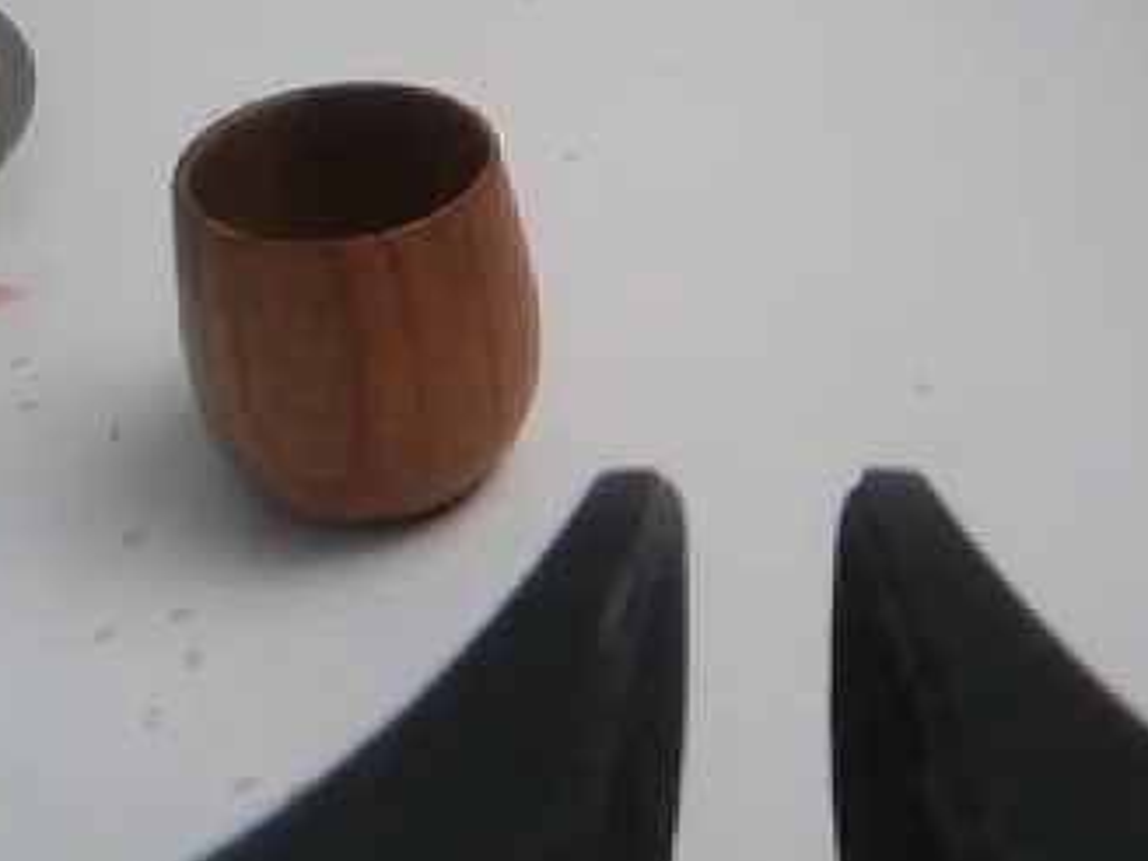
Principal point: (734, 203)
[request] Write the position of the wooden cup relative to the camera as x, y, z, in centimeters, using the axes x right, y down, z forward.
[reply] (-7.5, 1.0, 33.9)
